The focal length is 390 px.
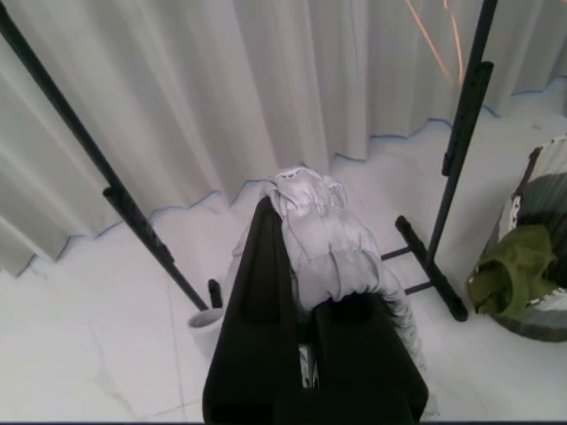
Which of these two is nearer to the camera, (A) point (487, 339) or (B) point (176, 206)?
(A) point (487, 339)

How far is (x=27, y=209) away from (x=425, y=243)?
1.464m

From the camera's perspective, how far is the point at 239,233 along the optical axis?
1.502 metres

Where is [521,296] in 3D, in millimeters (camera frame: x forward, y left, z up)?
(767, -457, -163)

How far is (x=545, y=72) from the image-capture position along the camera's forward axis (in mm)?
1663

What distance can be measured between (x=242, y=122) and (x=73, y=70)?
57.4cm

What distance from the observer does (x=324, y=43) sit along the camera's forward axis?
1.251m

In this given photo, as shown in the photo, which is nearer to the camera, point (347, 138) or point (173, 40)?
point (173, 40)

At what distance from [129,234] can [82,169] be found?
1.284 ft

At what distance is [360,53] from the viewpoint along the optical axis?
129.0cm

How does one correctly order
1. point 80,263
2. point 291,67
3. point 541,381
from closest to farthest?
point 541,381, point 291,67, point 80,263

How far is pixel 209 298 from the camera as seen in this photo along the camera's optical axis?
134.9cm

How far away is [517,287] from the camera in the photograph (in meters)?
0.764

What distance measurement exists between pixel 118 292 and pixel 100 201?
363 mm

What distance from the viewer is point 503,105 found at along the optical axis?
1660 millimetres

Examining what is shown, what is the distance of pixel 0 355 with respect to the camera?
1325 mm

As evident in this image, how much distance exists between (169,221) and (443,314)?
108.1 cm

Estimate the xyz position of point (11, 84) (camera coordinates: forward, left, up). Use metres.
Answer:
(1.018, 0.766, 0.362)

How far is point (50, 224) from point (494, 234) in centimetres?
154.9

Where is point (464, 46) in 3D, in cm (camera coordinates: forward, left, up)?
(138.3, -63.2, 58.2)

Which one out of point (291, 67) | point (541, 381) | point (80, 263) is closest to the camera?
point (541, 381)

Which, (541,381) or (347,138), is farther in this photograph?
(347,138)

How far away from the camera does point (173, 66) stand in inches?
44.78
